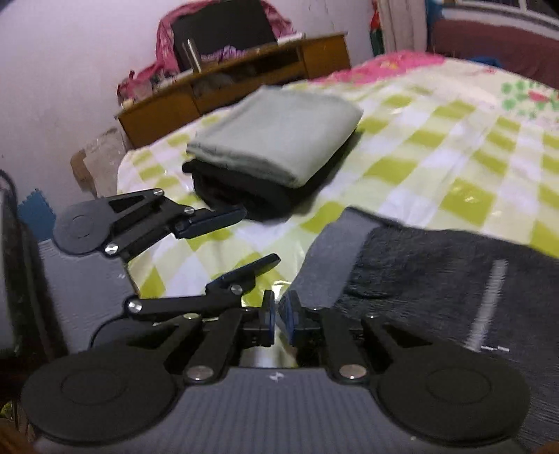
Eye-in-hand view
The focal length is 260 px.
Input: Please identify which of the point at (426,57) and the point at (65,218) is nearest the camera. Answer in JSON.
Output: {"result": "point at (65,218)"}
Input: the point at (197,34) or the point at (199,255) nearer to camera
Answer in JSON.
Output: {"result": "point at (199,255)"}
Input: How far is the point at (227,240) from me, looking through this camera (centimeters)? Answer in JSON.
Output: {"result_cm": 27.6}
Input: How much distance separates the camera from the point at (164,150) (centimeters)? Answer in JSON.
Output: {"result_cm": 58.0}
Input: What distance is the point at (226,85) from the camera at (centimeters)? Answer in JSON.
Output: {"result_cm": 107.9}
